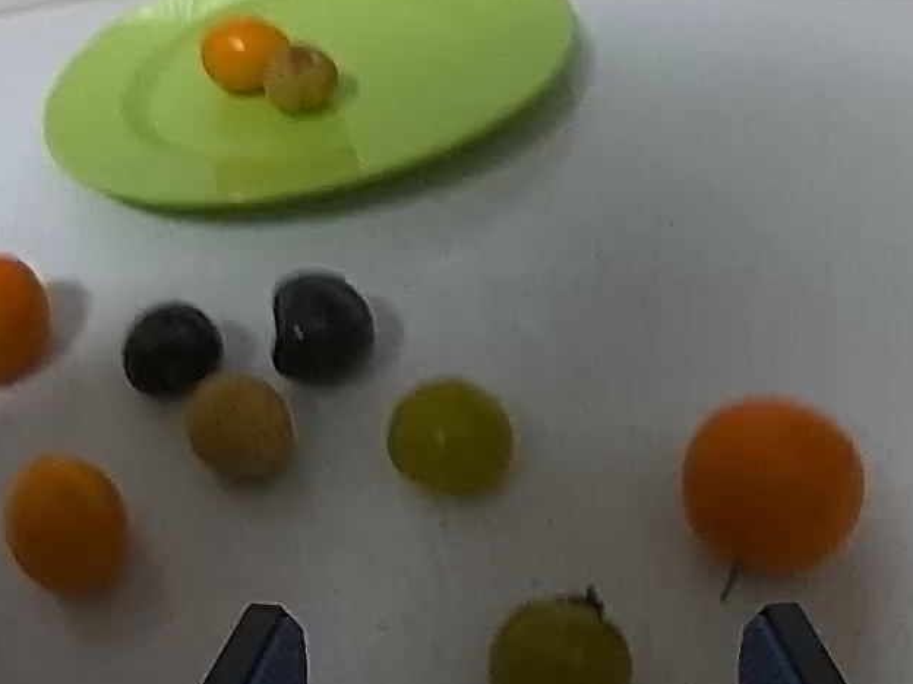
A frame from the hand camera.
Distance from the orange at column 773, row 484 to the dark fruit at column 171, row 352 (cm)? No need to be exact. 15 cm.
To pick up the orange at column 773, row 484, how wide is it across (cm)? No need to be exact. 4 cm.
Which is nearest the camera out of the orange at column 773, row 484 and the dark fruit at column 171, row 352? The orange.
